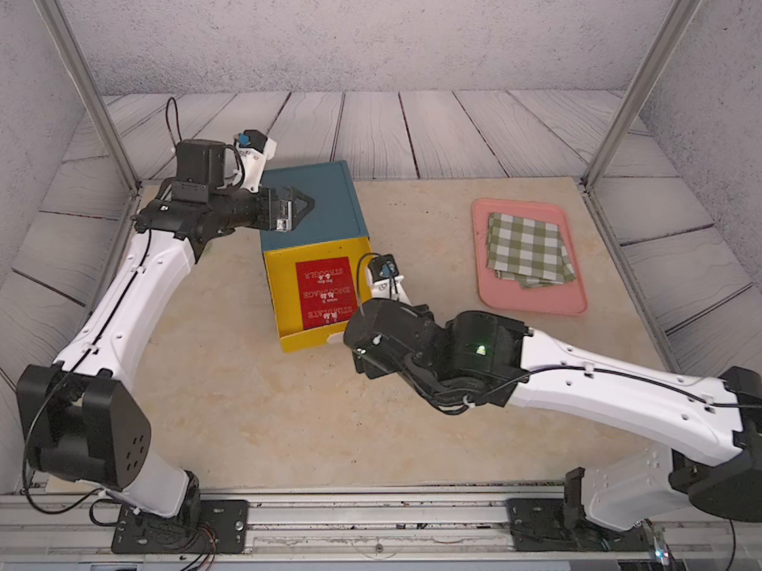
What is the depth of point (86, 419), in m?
0.42
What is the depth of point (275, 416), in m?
0.86
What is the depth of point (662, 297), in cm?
102.2
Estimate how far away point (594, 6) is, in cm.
93.4
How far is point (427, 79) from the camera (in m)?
1.06
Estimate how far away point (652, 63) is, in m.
1.00
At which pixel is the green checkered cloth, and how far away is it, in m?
(528, 252), 1.075 m
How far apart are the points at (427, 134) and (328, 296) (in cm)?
52.2
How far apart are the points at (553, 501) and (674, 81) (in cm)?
82.3
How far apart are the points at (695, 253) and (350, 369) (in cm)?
69.0
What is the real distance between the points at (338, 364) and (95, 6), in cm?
83.0
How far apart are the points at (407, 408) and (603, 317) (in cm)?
45.9
